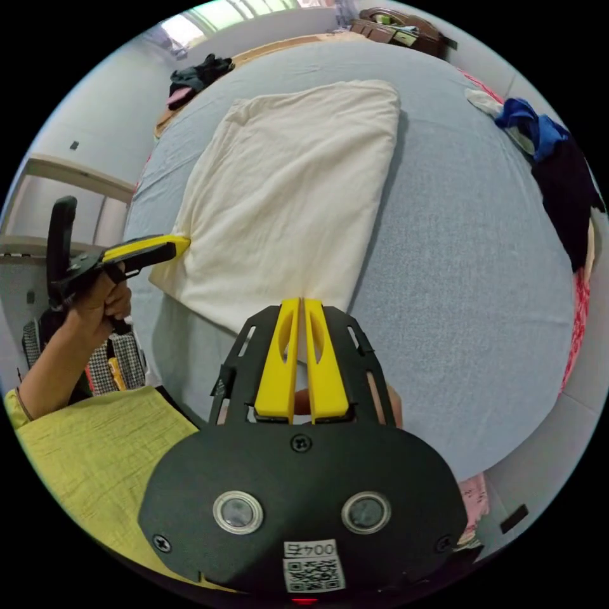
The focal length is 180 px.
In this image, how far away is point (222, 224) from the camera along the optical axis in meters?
0.257

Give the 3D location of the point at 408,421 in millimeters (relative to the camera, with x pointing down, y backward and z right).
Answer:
(163, -202, 155)

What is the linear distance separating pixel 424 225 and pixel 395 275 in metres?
0.076

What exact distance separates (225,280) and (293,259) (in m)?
0.109

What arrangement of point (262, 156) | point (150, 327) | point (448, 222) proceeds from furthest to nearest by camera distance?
point (150, 327)
point (262, 156)
point (448, 222)

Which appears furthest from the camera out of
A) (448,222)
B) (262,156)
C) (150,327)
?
(150,327)

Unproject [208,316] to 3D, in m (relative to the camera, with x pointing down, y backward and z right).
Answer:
(0.011, -0.262, -0.150)

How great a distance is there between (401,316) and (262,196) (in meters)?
0.263

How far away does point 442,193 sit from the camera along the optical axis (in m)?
0.160

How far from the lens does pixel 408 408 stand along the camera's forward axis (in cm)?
20.2

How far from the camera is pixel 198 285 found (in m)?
0.265

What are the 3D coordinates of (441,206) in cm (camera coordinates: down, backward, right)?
(-13.1, -16.4, 17.8)

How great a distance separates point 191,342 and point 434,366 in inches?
15.83

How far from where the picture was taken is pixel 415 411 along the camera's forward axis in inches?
7.84

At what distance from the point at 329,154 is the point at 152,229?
1.400 feet

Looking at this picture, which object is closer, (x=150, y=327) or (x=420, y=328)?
(x=420, y=328)

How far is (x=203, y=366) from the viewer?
29.4 cm

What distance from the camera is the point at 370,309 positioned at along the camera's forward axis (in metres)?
0.212

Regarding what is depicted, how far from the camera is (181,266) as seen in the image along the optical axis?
0.277m

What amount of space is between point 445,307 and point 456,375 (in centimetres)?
10.2

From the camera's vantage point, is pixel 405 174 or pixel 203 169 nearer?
pixel 405 174

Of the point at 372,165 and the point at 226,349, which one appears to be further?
the point at 226,349

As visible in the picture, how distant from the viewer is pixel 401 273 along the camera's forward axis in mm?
194
